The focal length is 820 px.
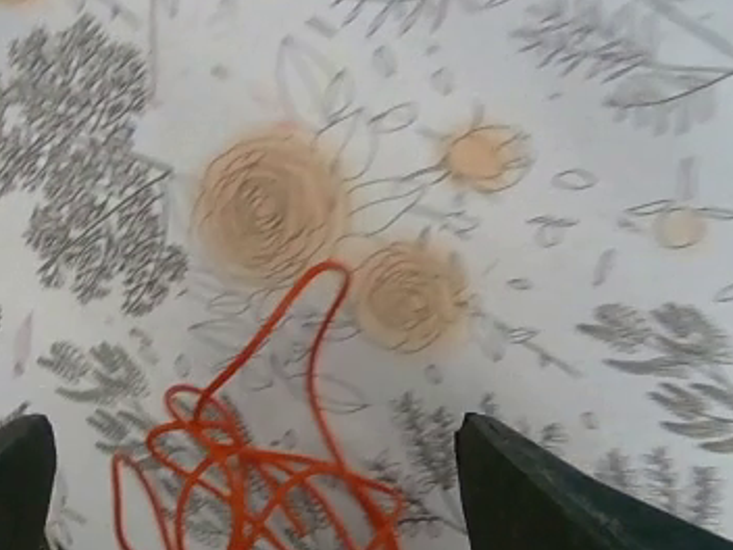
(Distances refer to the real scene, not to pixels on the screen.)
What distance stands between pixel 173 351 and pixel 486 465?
0.349ft

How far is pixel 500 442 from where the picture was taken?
0.424 feet

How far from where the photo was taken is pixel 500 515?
4.97 inches

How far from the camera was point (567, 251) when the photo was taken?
20.2cm

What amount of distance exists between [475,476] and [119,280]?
0.390 feet

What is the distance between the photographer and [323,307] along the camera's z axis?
8.22 inches

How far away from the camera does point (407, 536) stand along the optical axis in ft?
0.665

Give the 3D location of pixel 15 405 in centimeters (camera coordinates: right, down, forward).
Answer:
(-9.9, 3.7, 21.9)

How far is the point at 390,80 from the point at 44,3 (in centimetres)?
10.0

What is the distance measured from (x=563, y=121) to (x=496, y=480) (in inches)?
4.09

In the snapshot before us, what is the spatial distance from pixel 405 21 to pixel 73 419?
0.136m

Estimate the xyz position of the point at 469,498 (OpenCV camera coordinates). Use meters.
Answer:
(0.018, 0.040, 0.145)

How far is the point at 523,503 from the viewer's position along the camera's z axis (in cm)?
11.5

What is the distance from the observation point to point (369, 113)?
8.25 inches

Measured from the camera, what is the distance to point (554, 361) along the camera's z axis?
20.0 cm

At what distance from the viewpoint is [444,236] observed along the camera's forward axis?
0.206m

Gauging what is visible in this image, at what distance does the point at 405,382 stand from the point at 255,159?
69mm

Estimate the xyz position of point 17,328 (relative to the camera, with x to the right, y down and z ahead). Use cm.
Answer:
(-9.8, 1.5, 22.0)
